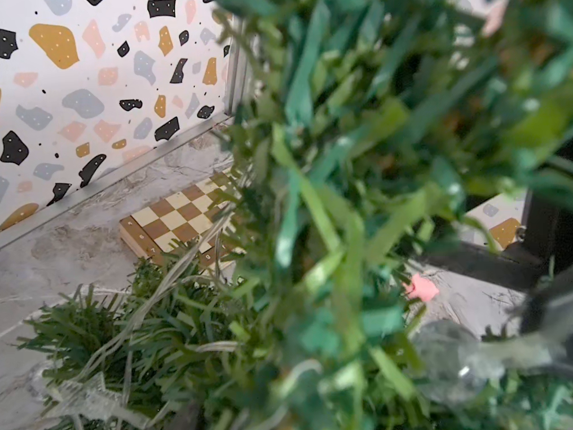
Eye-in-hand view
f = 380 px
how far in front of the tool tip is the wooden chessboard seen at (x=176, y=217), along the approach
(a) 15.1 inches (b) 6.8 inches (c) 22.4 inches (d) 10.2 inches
a
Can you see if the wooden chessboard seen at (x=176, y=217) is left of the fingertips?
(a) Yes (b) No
a
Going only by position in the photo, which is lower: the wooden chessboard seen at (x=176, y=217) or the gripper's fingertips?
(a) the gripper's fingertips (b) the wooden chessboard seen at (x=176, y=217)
a
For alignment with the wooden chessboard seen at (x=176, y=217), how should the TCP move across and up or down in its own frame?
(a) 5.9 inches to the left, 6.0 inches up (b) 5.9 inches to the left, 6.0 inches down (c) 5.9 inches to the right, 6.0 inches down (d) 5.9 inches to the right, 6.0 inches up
b
